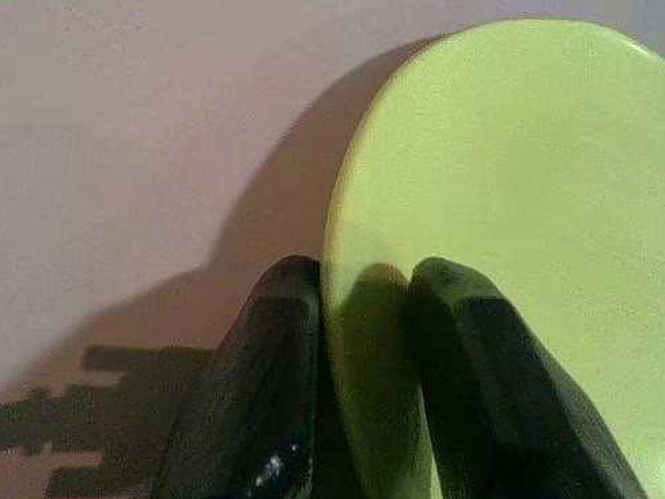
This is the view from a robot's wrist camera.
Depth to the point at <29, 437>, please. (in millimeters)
approximately 80 mm
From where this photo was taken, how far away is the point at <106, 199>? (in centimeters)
approximately 9.5 cm
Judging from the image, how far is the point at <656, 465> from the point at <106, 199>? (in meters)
approximately 0.132 m
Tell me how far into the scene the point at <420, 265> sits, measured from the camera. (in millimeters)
approximately 96 mm
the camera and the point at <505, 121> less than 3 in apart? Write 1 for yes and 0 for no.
0
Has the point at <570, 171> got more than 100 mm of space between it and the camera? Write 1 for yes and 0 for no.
1
